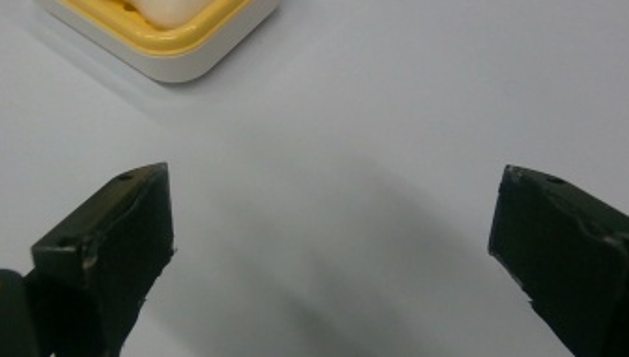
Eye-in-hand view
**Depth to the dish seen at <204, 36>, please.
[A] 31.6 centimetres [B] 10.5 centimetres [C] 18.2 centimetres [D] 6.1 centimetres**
C

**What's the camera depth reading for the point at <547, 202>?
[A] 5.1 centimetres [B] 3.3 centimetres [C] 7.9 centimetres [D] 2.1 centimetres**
C

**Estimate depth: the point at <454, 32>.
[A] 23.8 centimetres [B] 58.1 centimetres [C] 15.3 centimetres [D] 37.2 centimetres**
A

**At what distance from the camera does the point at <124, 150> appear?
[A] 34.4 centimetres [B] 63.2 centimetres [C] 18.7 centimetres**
C

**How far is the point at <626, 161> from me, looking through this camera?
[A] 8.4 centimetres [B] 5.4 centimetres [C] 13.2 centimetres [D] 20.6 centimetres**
D

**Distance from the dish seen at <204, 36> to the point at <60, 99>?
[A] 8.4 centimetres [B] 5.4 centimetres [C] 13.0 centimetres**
A

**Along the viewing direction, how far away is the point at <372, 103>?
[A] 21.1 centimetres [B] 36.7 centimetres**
A

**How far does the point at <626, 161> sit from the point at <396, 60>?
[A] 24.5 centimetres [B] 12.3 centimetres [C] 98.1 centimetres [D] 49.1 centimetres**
B

